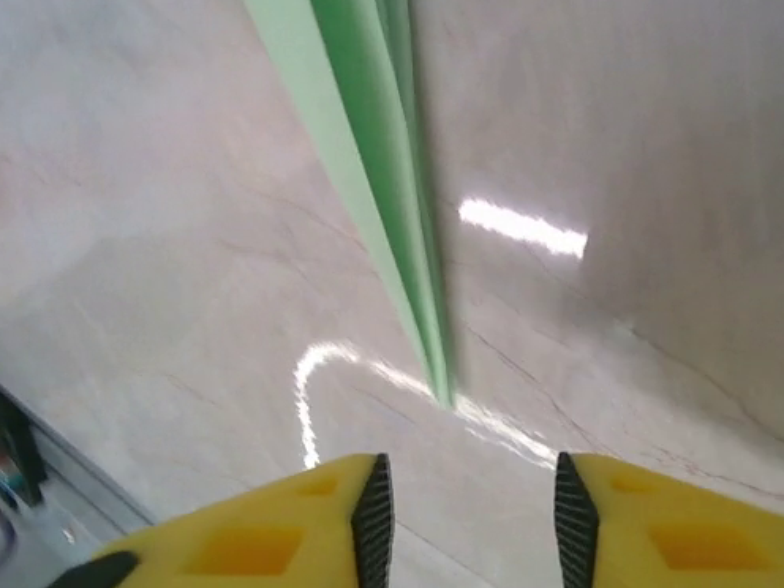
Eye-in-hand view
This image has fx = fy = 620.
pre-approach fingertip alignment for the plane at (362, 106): Left 0.8 inches, then up 1.8 inches
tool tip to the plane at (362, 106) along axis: 1.8 inches
